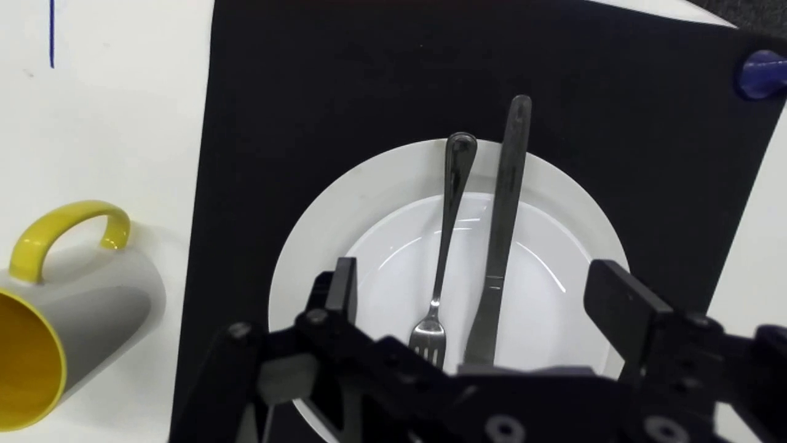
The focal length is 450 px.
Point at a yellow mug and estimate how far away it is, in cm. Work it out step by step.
Location: (75, 317)
Opposite edges: (11, 258), (100, 368)
Span in pixels = √((100 - 11)² + (368 - 258)²) = 141 px
True span ≈ 8.1 cm
Distance from the camera = focal length · true span / span in pixels = 450 · 8.1 / 141 = 25.9 cm
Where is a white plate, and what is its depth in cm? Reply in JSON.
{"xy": [397, 177], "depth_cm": 28.6}
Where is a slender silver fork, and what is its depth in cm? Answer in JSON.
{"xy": [427, 337], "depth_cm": 31.1}
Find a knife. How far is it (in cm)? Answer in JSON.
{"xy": [482, 340], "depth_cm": 30.3}
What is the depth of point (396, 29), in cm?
28.7
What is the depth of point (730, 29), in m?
0.282
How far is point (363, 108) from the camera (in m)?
0.298
